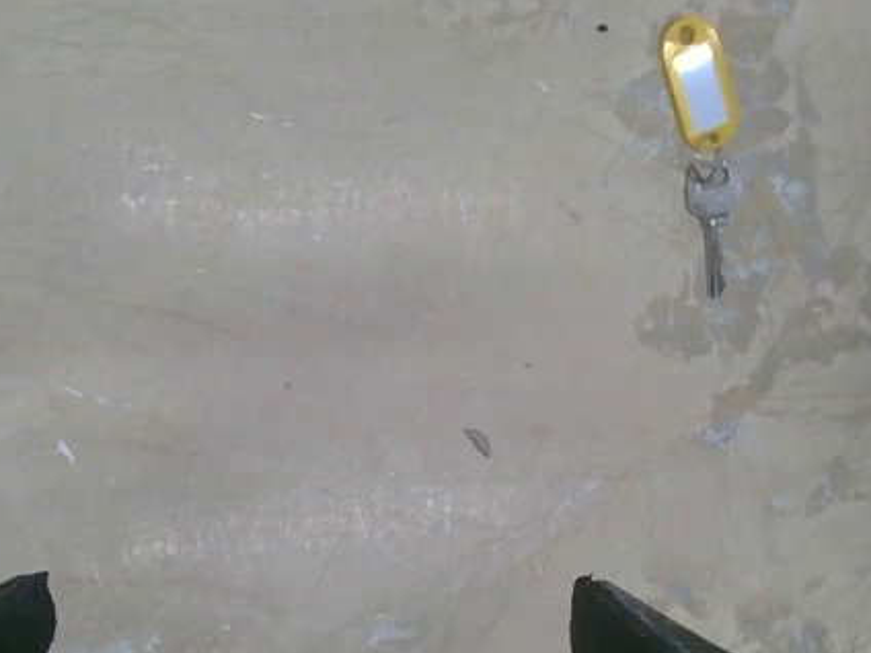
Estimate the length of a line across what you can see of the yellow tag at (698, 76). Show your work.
Actual size ≈ 4.9 cm
Opposite edges: (683, 16), (716, 148)
Size in the image = √((716 − 683)² + (148 − 16)²) = 136 px
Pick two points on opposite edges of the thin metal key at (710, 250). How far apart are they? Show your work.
Actual size ≈ 5.1 cm
Opposite edges: (710, 165), (710, 296)
Size in the image = 296 − 165 = 131 px
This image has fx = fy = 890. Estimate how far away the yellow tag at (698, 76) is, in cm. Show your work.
Depth = focal length × actual size ÷ size in the image = 890 × 4.9 ÷ 136 = 32.1 cm
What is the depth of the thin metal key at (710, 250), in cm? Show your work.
Depth = focal length × actual size ÷ size in the image = 890 × 5.1 ÷ 131 = 34.6 cm
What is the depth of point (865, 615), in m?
0.418
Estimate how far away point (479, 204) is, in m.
0.314
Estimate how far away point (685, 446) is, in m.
0.363
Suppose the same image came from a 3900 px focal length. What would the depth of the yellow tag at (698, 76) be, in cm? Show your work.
Depth = focal length × actual size ÷ size in the image = 3900 × 4.9 ÷ 136 = 140.5 cm
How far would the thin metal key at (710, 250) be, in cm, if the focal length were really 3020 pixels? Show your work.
Depth = focal length × actual size ÷ size in the image = 3020 × 5.1 ÷ 131 = 117.6 cm
